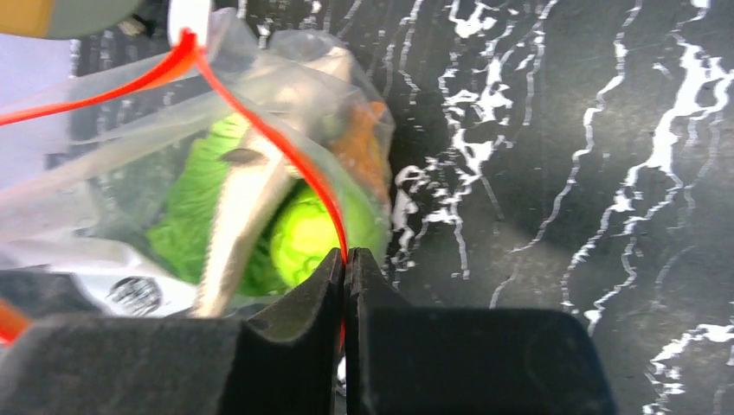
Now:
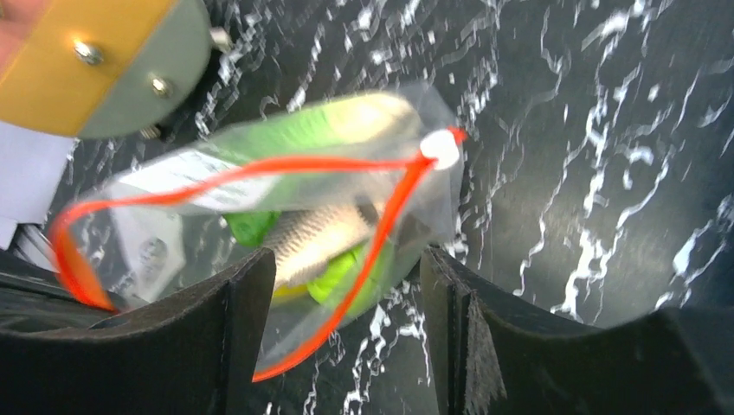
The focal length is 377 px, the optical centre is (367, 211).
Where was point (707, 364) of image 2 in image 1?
on the gripper
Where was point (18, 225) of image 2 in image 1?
[49, 156]
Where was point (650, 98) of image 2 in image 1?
out of view
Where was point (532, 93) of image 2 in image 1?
out of view
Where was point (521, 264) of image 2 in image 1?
[587, 110]
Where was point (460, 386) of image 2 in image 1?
on the gripper
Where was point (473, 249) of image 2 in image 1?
[518, 100]
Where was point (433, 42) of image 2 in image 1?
out of view
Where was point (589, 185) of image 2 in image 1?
out of view
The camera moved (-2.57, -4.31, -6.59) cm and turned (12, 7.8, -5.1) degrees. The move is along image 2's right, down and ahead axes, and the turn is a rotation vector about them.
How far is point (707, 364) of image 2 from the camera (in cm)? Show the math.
Match in image 1: it moves with the camera, so can't triangulate
Estimated depth ≈ 3.2 cm
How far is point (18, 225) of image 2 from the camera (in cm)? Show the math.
Match in image 1: (49, 156)
Lens distortion: small
Without the rotation = (49, 156) rotated by (-12, -7.8, 5.1) degrees = (-40, 199)
Parallax in x = -40 − 18 = -58 px
Pixels from centre = -40 − 367 = -407 px
Depth = (focal length × move right − pixels from centre × move ahead) ÷ parallax = (377 × (-2.57) − (-407) × (-6.59)) ÷ (-58) = (-968.89 − 2682.13) ÷ (-58) = -3651.02 ÷ (-58) = 62.9 cm
